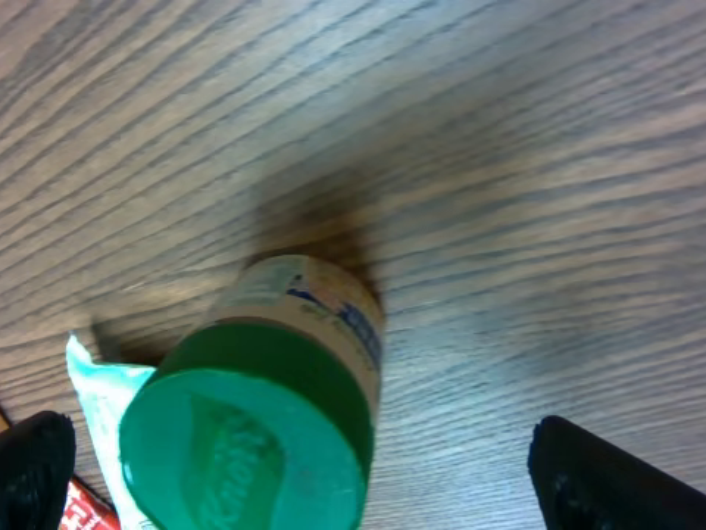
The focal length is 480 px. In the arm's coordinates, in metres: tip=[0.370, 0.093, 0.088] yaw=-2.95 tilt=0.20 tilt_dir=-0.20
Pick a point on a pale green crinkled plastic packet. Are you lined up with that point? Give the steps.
Pale green crinkled plastic packet: at (108, 383)
Spot straight below the gripper: (319, 380)
Gap right in the picture ~ -0.092 m
Gap up in the picture ~ -0.046 m
Picture right, in the arm's axes = (cos(yaw), sin(yaw)) = (cos(-2.95), sin(-2.95)) = (-0.982, -0.190)
Picture up, in the arm's axes = (-sin(yaw), cos(yaw)) = (0.190, -0.982)
Move = gap right * picture right + gap up * picture up = -0.092 * (-0.982, -0.190) + (-0.046) * (0.190, -0.982) = (0.082, 0.063) m
New position = tip + move = (0.370, 0.093) + (0.082, 0.063) = (0.452, 0.156) m
Distance to move = sqrt(0.082**2 + 0.063**2) = 0.103 m
Lined up (within 0.02 m)? 0.103 >= 0.02, so no
